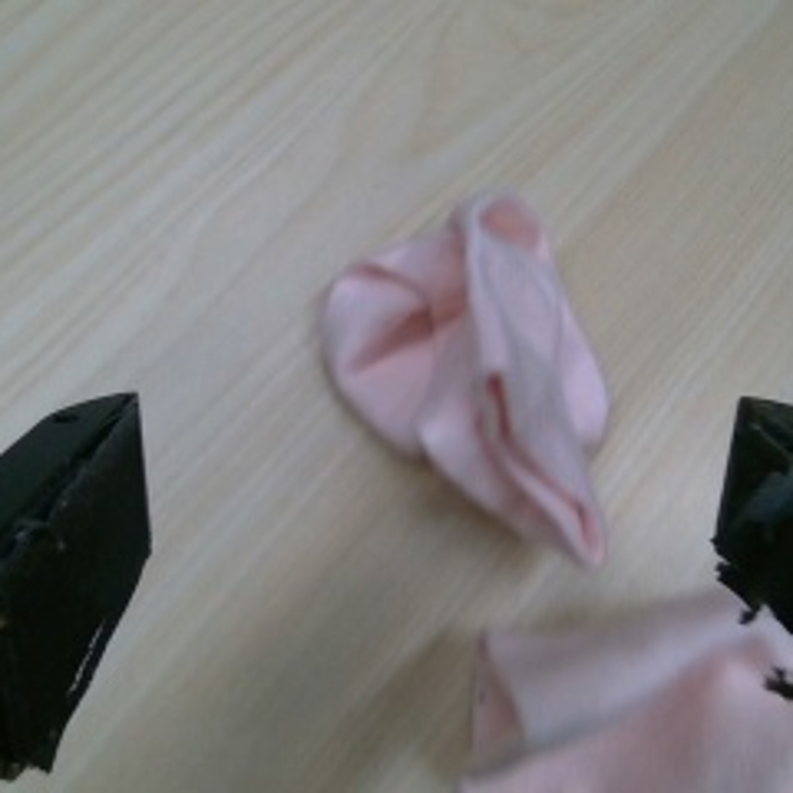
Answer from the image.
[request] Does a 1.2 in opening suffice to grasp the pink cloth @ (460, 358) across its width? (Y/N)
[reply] N
